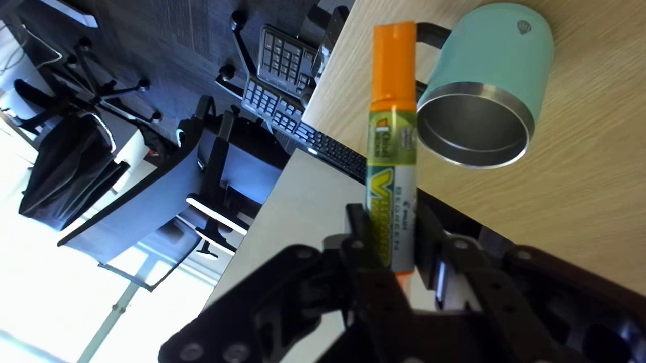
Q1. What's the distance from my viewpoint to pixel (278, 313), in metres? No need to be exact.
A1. 0.10 m

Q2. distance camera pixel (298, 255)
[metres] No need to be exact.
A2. 0.12 m

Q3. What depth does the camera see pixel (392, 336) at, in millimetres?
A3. 77 mm

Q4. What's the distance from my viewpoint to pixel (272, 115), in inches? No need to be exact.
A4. 34 in

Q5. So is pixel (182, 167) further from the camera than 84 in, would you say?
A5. nope

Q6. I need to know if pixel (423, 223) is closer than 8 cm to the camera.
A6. nope

